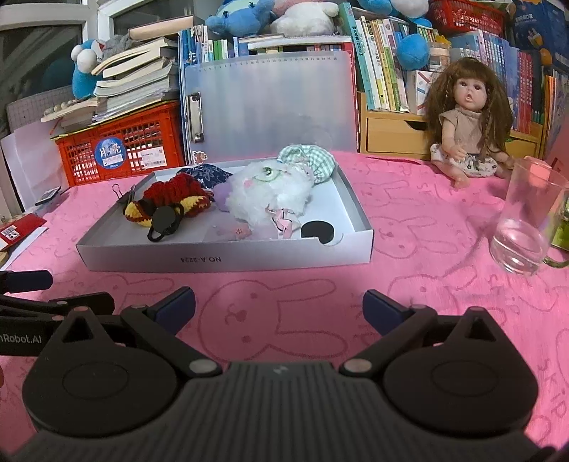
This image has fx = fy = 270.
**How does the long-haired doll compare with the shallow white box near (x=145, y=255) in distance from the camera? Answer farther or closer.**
farther

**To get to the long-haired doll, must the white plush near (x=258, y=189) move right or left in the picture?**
right

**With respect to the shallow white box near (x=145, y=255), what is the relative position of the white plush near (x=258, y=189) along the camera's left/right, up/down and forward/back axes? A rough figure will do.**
right 10 centimeters, up 6 centimeters, forward 5 centimeters

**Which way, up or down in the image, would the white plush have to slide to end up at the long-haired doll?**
up

